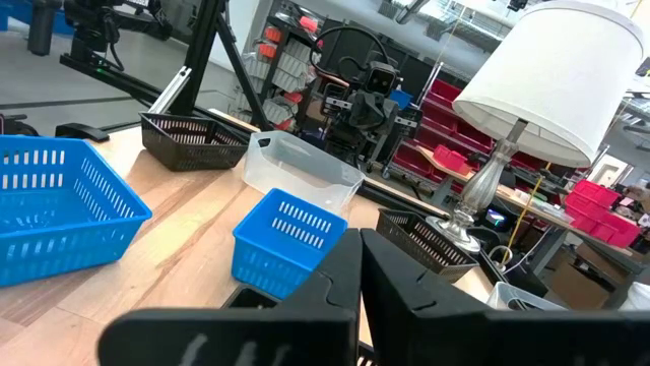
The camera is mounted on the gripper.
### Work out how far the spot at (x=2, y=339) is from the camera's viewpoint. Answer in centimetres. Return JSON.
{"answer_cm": 20.7}

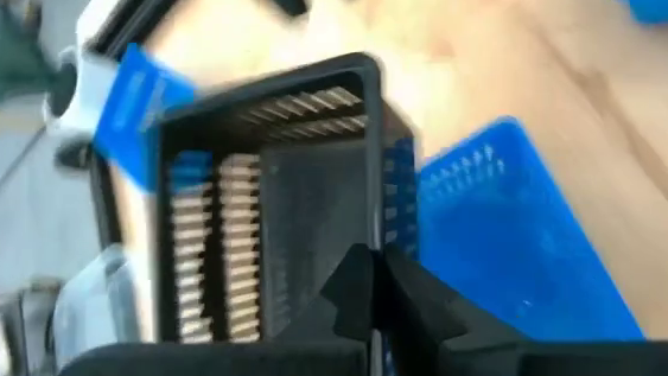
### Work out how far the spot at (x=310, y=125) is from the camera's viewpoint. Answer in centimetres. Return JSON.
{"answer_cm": 15.5}

